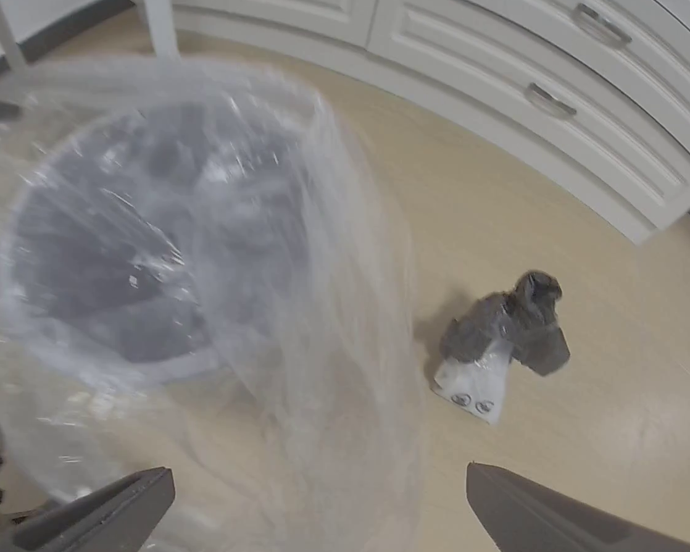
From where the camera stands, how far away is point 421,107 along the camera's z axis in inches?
28.41

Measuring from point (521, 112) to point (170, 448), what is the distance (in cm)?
84.5

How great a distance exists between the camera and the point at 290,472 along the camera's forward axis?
1.034 feet

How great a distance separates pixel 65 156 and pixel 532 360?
44.4cm

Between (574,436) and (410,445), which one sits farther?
(574,436)

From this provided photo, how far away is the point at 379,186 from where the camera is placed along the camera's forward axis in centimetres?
55.5

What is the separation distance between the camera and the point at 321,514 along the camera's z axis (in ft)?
0.975

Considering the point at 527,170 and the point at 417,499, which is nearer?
the point at 417,499

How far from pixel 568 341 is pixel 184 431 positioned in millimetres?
588

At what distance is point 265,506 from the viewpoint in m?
0.291

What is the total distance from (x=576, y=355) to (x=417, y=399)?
0.309 meters

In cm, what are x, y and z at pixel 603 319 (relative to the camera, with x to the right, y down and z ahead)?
(49.3, 6.9, 51.8)

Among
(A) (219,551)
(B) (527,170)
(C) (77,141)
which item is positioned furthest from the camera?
(B) (527,170)

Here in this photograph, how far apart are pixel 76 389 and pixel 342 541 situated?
0.371 metres

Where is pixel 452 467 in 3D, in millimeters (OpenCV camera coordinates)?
(139, 232, 349)

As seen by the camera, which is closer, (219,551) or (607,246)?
(219,551)

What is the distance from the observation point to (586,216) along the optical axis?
65.8 centimetres

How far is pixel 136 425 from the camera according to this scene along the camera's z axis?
0.302m

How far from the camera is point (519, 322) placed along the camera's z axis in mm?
316

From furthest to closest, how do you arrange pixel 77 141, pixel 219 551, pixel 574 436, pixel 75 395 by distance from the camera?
pixel 574 436 → pixel 75 395 → pixel 219 551 → pixel 77 141

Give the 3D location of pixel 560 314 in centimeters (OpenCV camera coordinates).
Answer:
(37.1, 5.8, 49.8)

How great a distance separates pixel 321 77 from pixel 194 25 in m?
0.454

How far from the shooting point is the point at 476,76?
59.8 centimetres
